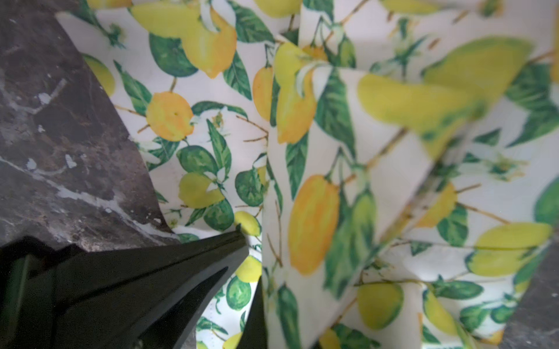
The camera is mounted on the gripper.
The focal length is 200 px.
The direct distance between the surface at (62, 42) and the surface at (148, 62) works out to seventy millimetres.
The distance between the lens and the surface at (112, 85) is ninety millimetres.
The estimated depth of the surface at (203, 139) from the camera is one hundred one millimetres.
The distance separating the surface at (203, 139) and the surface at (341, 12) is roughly seventy-seven millimetres.
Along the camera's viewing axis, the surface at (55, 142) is one hundred thirty-five millimetres out.
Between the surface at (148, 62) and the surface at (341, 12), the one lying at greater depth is the surface at (148, 62).
